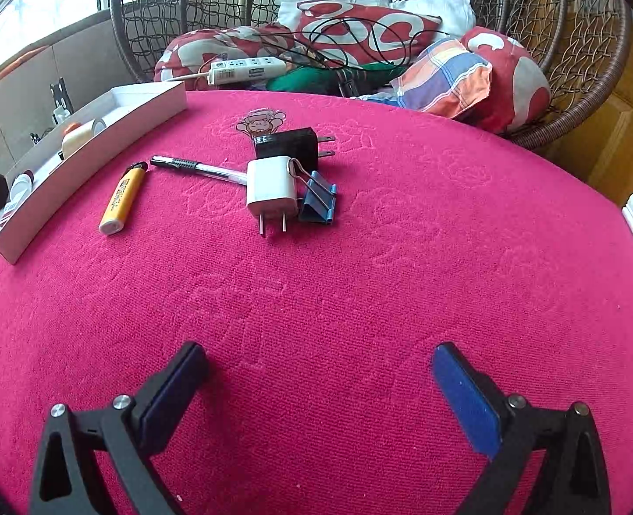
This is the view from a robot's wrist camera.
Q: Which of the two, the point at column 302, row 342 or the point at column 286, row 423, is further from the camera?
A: the point at column 302, row 342
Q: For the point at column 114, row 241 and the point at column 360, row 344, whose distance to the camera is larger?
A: the point at column 114, row 241
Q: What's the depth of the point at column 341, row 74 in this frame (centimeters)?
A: 41.1 centimetres
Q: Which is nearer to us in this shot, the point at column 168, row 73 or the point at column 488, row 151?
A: the point at column 488, row 151
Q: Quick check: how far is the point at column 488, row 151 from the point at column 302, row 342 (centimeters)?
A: 26.0 centimetres
